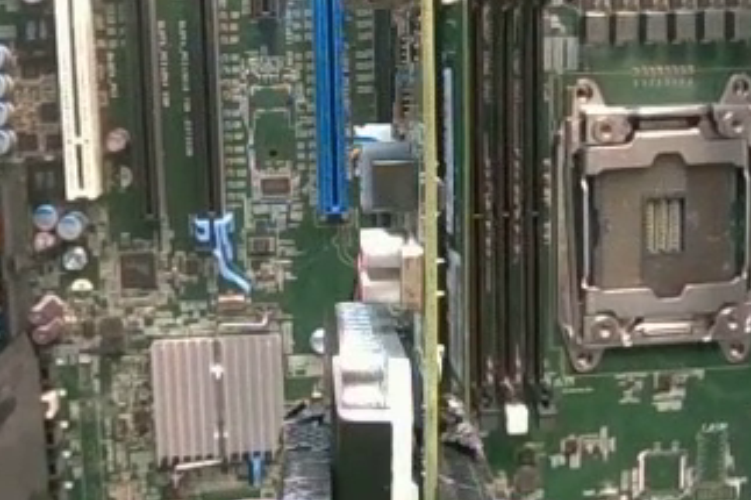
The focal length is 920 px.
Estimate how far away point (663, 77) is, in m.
0.315
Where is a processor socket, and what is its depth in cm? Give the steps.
Location: (663, 187)
Edges: (658, 108), (665, 342)
Size in the image = sqrt((665 - 658)^2 + (342 - 108)^2) = 234 px
True size: about 8.2 cm
Depth = focal length * true size / size in the image = 920 * 8.2 / 234 = 32.2 cm
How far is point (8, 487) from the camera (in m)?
0.251
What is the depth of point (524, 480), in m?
0.327
